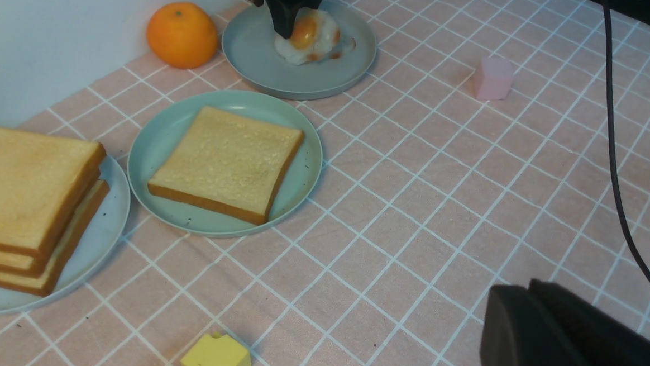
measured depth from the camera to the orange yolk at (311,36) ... 59.6 cm
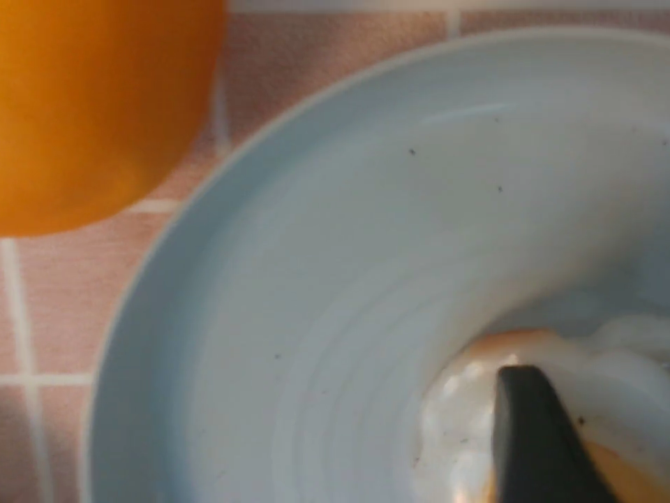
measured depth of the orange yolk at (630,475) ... 11.4 cm
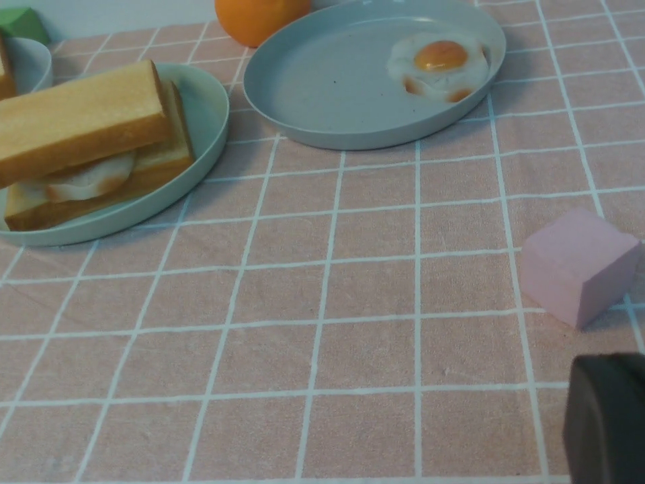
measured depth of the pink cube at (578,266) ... 24.4 cm
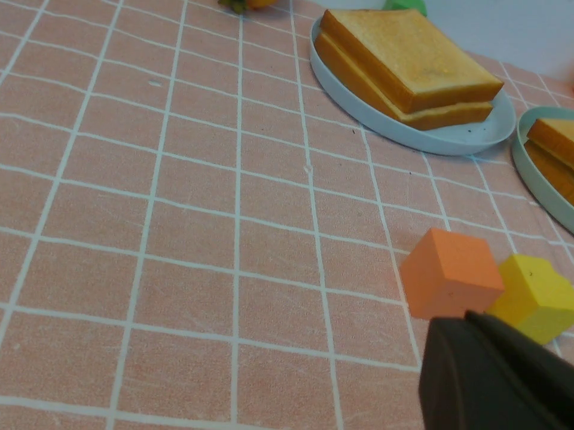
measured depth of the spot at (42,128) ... 29.4 cm
